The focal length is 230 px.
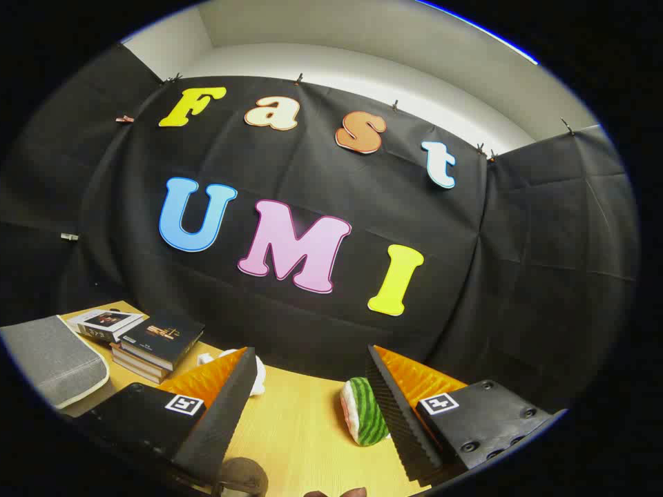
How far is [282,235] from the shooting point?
31.50 inches

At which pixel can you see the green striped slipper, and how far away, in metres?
[364,411], 0.370 metres

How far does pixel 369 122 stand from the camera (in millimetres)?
863

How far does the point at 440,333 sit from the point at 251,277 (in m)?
0.88

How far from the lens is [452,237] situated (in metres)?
0.91

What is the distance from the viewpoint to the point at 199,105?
741 millimetres

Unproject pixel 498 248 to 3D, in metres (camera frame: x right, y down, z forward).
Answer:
(0.773, -0.008, 0.843)

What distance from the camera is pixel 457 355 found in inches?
31.80

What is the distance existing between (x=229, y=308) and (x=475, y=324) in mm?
1043

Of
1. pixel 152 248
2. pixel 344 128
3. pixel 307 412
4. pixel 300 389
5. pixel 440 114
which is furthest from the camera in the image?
pixel 440 114

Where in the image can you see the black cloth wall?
(524, 276)

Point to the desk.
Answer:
(296, 427)

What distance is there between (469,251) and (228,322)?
1.10 metres

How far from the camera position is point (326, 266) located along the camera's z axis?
822 mm

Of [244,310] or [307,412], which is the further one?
[244,310]

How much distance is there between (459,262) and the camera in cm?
92.1

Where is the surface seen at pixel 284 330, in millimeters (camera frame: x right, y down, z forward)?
(-174, 358, 792)

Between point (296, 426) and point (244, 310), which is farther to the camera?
point (244, 310)

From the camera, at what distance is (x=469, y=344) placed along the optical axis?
78.6 centimetres

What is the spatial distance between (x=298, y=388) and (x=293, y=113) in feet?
3.90
